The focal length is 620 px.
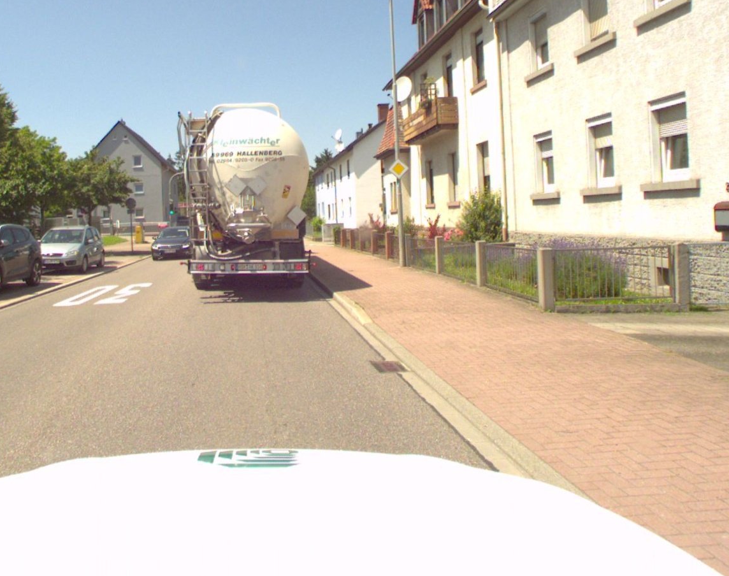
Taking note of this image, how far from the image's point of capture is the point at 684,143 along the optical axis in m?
11.7

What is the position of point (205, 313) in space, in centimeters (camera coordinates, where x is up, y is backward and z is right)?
(-43, -1015, -271)

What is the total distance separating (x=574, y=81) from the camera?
46.9 feet

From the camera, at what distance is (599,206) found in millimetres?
13847

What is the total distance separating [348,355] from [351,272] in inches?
359

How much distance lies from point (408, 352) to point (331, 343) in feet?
3.44

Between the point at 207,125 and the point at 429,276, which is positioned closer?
the point at 207,125

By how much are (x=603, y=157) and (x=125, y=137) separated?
195ft

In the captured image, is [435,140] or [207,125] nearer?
[207,125]

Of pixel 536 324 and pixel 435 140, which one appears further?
pixel 435 140

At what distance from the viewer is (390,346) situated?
7625 millimetres

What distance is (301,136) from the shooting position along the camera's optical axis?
12012 millimetres

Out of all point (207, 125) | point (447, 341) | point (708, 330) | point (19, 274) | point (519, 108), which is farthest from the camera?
point (519, 108)

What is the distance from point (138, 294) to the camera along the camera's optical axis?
13.3 metres

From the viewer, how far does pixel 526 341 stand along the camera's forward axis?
774 cm

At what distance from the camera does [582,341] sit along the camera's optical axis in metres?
7.68

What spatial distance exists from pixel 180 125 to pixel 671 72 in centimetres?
858

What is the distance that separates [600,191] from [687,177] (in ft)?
6.89

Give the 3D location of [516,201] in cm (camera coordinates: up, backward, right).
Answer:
(237, -1767, 387)

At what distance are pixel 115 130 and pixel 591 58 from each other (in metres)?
59.4

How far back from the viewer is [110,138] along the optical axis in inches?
2455

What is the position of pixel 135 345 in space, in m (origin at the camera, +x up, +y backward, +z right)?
(-0.72, -7.46, -2.90)

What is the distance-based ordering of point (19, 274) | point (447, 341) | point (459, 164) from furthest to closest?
point (459, 164) > point (19, 274) > point (447, 341)
